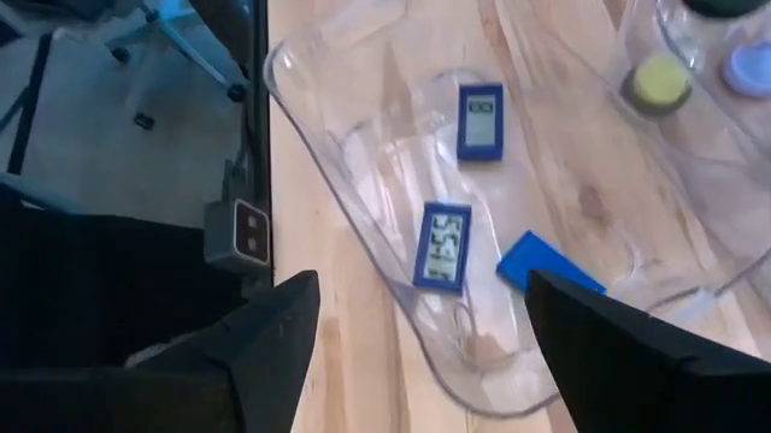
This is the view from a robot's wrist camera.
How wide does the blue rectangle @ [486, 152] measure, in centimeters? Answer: About 3.4 cm
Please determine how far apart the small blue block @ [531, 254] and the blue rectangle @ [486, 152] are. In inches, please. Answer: About 3.4 in
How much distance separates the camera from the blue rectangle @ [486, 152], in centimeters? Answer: About 29.8 cm
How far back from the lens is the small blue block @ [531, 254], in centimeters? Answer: About 26.1 cm
